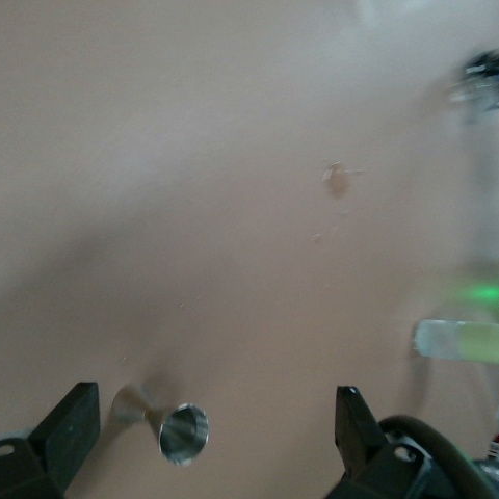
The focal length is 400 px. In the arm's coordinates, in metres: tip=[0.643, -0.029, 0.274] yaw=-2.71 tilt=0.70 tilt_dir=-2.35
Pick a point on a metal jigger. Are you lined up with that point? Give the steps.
Metal jigger: pixel (181, 426)
Where the gripper would land, going straight down: (53, 355)
Gap right in the picture ≈ 0.087 m
Gap up in the picture ≈ -0.062 m
Picture right, in the arm's axes = (cos(yaw), sin(yaw)) = (cos(-2.71), sin(-2.71)) = (-0.908, -0.418)
Picture up, in the arm's axes = (-sin(yaw), cos(yaw)) = (0.418, -0.908)
Move = gap right * picture right + gap up * picture up = 0.087 * (-0.908, -0.418) + (-0.062) * (0.418, -0.908) = (-0.105, 0.020) m
Goal = tip + move = (0.643, -0.029) + (-0.105, 0.020) = (0.538, -0.009) m
Distance to move = sqrt((-0.105)^2 + 0.020^2) = 0.107 m
Lined up (within 0.02 m)? 0.107 >= 0.02, so no
